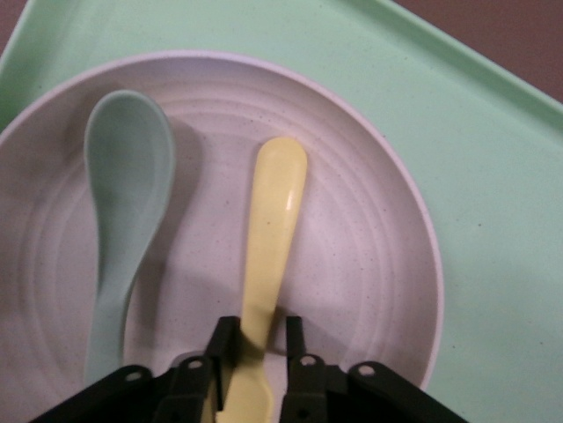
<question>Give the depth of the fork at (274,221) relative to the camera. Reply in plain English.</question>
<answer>The fork at (274,221) has a depth from the camera of 146 mm.</answer>
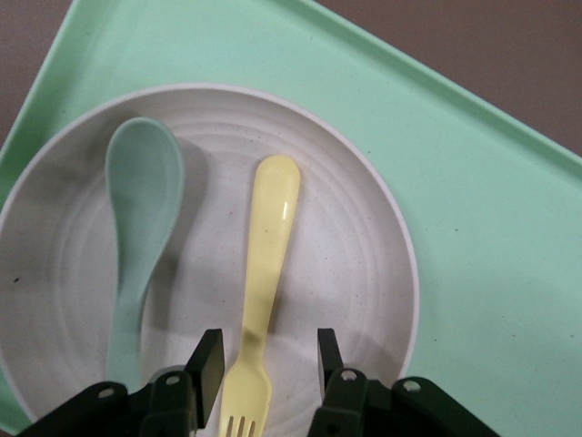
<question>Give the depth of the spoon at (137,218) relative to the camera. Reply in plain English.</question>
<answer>The spoon at (137,218) has a depth from the camera of 165 mm.</answer>
